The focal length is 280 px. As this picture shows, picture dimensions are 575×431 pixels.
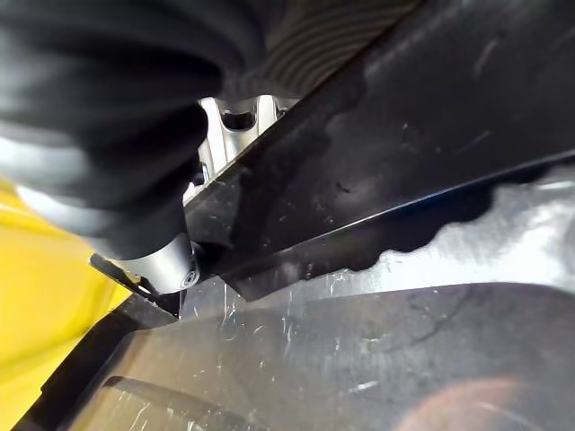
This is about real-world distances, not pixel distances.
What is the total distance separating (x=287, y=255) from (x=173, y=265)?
4.8 centimetres

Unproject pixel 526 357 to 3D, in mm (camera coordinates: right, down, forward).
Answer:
(64, 33, 72)

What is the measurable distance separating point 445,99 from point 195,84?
62mm

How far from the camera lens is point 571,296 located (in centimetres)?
7.2

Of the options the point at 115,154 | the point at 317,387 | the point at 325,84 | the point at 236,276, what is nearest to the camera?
the point at 115,154

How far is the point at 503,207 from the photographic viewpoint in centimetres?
8.4

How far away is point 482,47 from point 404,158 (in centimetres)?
3.0

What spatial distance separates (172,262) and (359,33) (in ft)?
0.293

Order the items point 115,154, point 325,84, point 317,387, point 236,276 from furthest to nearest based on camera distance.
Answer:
point 236,276
point 317,387
point 325,84
point 115,154

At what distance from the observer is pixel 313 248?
119 millimetres

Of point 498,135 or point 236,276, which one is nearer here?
point 498,135

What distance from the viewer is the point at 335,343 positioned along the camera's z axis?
0.348ft

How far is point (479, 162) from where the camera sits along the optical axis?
3.13 inches

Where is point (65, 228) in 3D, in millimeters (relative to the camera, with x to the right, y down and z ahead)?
(-51, 0, 69)

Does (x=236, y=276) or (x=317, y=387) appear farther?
(x=236, y=276)

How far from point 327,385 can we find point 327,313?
2.5 cm

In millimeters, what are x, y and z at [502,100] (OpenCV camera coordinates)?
(56, -32, 69)

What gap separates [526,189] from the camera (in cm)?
8.0

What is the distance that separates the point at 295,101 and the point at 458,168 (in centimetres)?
6.4

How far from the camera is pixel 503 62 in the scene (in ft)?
0.212

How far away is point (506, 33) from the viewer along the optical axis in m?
0.061

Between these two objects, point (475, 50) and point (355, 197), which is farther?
point (355, 197)

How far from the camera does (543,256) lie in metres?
0.077
